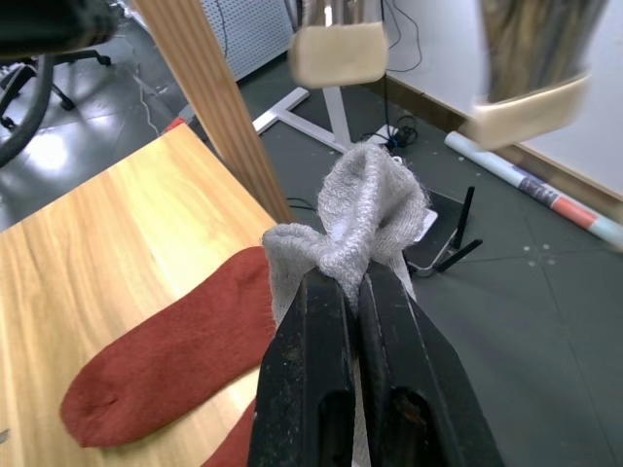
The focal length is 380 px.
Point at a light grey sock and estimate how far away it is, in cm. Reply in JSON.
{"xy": [365, 209], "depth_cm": 9.3}
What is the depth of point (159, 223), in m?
0.372
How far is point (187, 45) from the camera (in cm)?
31.9
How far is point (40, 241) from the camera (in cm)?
39.5
